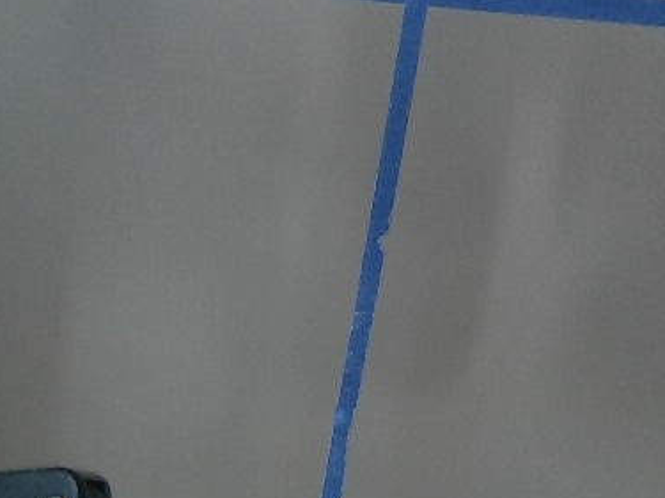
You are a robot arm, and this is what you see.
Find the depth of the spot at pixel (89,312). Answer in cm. Somewhere near 43.8 centimeters.
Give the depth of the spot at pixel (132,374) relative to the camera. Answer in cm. The spot at pixel (132,374) sits about 42.7 centimeters away.
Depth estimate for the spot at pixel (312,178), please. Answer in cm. 36.6 centimeters from the camera.
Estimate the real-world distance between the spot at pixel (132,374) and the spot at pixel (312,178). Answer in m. About 0.149 meters.
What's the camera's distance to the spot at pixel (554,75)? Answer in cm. 31.0 centimeters, roughly.
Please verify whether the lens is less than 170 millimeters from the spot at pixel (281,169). no
